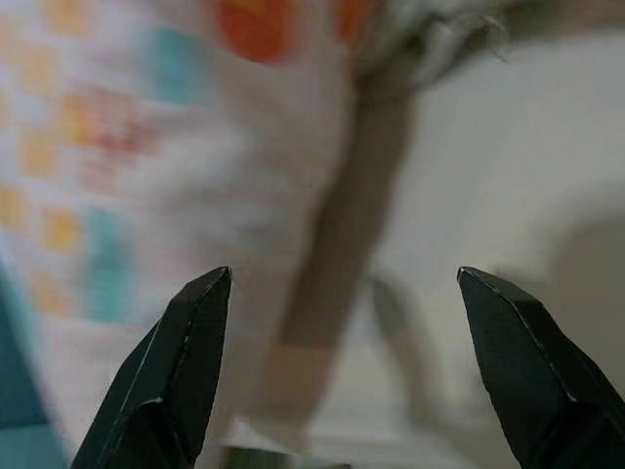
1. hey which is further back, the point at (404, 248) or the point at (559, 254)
The point at (404, 248), it's more distant.
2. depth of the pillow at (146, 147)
About 13.5 cm from the camera.
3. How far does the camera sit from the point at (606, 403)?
Approximately 6.5 cm.
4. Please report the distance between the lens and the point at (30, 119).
About 14.3 cm.
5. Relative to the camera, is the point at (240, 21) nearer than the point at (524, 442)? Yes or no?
no
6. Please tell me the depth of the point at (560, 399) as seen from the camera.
Looks like 6.9 cm.
